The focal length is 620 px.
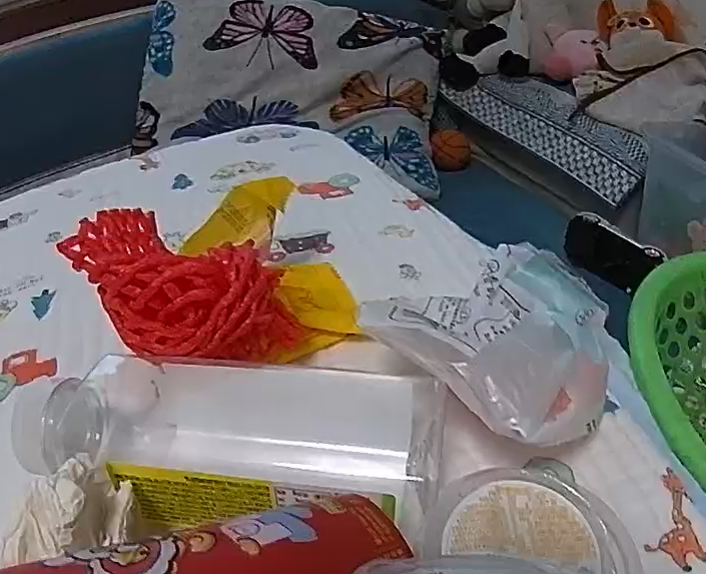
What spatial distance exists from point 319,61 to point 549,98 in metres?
0.432

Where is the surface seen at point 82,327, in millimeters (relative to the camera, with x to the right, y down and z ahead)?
(-147, 15, 316)

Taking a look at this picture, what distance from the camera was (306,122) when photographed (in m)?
1.132

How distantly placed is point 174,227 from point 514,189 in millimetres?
892

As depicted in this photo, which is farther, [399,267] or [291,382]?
[399,267]

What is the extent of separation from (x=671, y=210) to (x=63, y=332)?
78.6 centimetres

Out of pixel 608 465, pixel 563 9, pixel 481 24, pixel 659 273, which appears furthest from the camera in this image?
pixel 481 24

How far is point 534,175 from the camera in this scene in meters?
1.140

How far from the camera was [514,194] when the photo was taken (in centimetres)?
115.7

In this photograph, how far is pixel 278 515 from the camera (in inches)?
5.88

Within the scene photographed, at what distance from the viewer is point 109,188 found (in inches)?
18.59

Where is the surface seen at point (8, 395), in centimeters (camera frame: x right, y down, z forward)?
(-17.4, 4.3, 27.4)

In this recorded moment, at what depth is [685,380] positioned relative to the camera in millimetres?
404

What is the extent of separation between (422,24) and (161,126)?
2.002 ft

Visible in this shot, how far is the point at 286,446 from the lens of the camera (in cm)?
19.3

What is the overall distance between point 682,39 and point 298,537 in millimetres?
1189

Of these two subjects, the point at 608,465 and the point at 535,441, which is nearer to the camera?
the point at 535,441

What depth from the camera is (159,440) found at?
0.640 feet

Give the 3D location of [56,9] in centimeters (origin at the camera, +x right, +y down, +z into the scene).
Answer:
(-68.7, -70.0, 123.7)

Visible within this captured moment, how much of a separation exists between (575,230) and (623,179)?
0.130 meters

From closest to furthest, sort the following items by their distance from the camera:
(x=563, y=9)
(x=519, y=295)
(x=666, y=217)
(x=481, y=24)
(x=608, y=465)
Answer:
1. (x=608, y=465)
2. (x=519, y=295)
3. (x=666, y=217)
4. (x=563, y=9)
5. (x=481, y=24)

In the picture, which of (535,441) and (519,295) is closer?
(535,441)

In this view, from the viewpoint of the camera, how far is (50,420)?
0.210 metres
